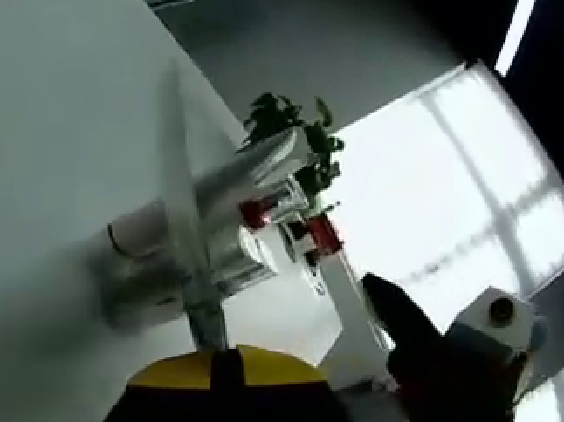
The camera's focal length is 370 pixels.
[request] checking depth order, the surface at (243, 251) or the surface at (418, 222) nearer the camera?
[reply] The surface at (243, 251)
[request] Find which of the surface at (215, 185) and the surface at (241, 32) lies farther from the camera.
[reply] The surface at (241, 32)
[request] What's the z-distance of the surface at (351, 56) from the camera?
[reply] 9.1 feet
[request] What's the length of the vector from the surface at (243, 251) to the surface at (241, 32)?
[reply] 10.5 feet
